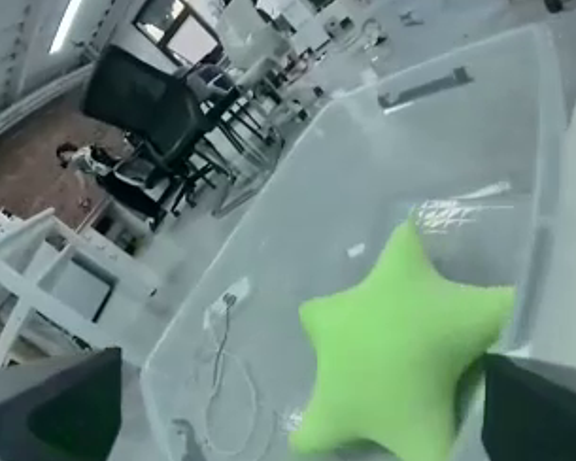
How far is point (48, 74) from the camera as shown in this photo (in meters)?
3.36

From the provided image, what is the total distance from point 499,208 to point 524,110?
0.629 feet

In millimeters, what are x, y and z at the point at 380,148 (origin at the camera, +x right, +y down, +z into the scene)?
(190, -168, 551)

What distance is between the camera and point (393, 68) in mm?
1252

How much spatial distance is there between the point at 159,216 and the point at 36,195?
177.8 cm

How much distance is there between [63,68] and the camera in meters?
3.65

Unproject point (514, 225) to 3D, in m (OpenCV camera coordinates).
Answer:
(0.393, -0.003, 0.415)

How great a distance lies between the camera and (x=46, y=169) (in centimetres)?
325.7

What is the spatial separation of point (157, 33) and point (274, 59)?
3.94 m

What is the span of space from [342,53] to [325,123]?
88.07 inches

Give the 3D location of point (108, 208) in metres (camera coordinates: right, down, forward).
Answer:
(-2.414, -0.268, 3.463)

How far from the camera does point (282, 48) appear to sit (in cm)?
164.9

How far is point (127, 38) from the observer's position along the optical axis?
395.3 cm

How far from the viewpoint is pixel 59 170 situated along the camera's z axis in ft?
11.15

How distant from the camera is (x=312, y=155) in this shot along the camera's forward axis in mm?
548

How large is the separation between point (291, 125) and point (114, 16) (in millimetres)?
4516

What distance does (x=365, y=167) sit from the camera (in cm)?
58.9

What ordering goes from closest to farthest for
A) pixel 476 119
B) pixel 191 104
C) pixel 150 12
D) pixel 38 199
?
1. pixel 476 119
2. pixel 191 104
3. pixel 38 199
4. pixel 150 12

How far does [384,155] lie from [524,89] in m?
0.29

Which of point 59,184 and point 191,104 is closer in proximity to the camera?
point 191,104

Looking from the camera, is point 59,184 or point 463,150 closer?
point 463,150

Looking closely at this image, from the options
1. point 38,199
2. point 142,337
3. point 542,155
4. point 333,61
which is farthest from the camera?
point 38,199

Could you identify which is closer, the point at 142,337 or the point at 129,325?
the point at 142,337
